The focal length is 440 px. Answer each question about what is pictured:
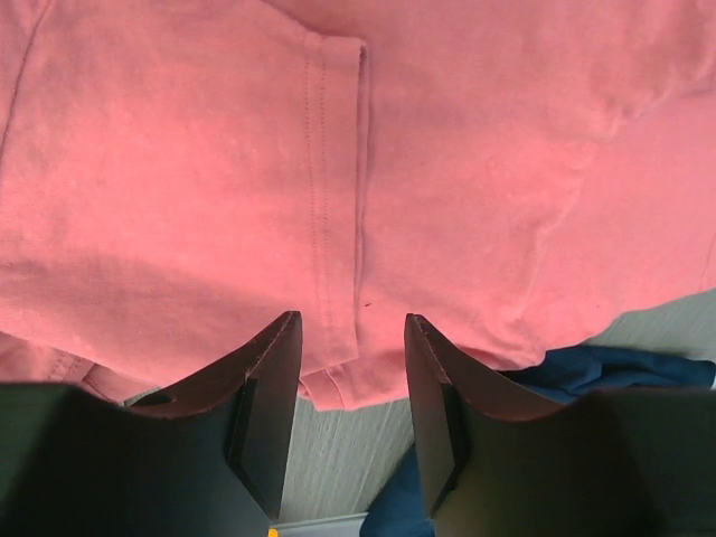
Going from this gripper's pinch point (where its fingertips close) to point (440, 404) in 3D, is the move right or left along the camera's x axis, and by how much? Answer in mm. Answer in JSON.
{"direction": "right", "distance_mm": 18}

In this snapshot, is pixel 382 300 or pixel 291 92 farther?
pixel 382 300

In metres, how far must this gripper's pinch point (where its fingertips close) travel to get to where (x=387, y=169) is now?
0.091

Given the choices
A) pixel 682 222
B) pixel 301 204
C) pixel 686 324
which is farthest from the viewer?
pixel 686 324

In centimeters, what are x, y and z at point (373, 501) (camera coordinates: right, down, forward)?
(1.3, 22.3, 41.5)

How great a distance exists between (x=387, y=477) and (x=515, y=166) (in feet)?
0.987

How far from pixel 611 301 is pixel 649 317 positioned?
67 mm

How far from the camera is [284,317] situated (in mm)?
136

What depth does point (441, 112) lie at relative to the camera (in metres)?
0.200

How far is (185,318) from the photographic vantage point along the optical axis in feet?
0.743

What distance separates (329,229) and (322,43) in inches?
3.37

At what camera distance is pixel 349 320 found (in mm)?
259

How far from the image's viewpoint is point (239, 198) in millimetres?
202

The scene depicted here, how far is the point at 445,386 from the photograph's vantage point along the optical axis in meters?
0.083

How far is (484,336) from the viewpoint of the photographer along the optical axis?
28.9 cm

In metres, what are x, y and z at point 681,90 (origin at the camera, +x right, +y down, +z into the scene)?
(0.166, -0.091, 0.223)

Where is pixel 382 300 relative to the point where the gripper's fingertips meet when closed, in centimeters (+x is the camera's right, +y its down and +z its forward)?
(1.6, 0.1, 10.8)

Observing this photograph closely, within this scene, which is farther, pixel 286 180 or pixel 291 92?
pixel 286 180

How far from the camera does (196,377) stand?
3.44 inches

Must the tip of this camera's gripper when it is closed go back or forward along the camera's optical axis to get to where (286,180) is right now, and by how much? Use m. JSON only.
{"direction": "forward", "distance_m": 0.052}

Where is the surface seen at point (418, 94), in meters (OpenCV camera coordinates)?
(0.026, -0.076, 0.192)

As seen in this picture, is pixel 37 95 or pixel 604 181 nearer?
pixel 37 95

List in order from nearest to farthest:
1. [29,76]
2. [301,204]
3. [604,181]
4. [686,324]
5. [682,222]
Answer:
[29,76], [301,204], [604,181], [682,222], [686,324]

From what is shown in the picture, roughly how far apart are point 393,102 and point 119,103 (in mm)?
112

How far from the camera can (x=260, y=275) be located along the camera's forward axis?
22.8cm

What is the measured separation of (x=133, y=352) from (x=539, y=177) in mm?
224

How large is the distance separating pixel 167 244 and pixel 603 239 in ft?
0.823
